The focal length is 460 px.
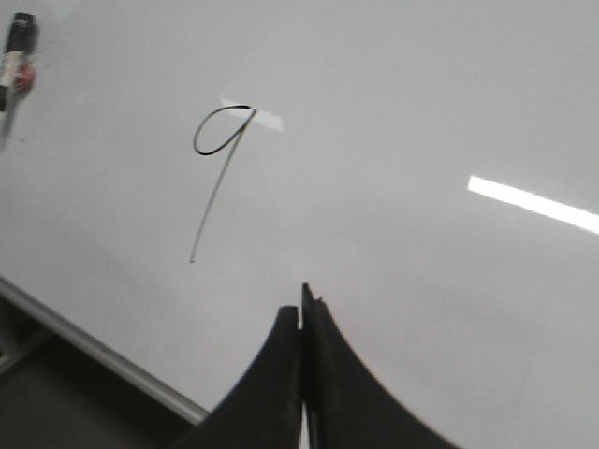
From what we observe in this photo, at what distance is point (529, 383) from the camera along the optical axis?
31.9 centimetres

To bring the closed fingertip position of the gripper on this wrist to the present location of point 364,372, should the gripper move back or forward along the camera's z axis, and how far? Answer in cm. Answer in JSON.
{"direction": "back", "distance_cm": 3.5}

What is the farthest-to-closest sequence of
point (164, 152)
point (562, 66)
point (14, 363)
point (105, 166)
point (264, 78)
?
point (14, 363) > point (105, 166) > point (164, 152) > point (264, 78) > point (562, 66)

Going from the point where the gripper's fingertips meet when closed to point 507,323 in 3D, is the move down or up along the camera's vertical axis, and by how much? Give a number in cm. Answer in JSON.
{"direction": "down", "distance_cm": 4.5}

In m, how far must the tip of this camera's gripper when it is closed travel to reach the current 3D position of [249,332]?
0.31

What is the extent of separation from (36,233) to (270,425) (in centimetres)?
54.2

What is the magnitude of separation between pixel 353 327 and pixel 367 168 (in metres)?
0.13

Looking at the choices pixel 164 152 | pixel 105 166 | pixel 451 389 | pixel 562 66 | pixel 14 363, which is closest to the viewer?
pixel 562 66

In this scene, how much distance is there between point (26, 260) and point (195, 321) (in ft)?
0.78

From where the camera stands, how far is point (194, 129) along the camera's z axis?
0.44 meters

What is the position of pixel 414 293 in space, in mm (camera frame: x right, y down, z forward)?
(90, 61, 352)

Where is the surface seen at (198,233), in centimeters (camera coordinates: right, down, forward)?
(-9.3, 1.9, 43.7)

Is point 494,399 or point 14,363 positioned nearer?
point 494,399

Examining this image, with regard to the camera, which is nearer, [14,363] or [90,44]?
[90,44]

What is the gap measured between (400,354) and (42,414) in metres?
1.09

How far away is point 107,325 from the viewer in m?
0.48

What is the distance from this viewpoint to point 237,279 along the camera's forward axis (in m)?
0.42

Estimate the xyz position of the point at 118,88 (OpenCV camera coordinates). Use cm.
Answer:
(-18.2, -12.8, 47.5)

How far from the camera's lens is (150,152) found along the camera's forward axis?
1.508ft

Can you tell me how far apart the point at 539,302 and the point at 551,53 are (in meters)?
0.17

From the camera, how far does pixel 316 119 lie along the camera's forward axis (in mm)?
387

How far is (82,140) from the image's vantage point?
1.625ft

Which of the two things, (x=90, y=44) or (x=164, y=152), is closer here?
(x=164, y=152)

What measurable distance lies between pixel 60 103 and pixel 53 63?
1.80 inches

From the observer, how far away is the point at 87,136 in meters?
0.49

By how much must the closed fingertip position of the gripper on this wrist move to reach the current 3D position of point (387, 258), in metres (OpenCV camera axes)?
(0.068, 0.003, 0.244)

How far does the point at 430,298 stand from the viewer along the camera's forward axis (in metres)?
0.35
